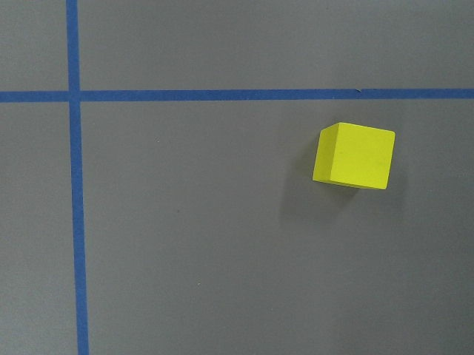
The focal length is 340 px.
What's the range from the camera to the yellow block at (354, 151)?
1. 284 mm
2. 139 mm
1
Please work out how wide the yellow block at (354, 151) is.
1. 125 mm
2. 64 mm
2
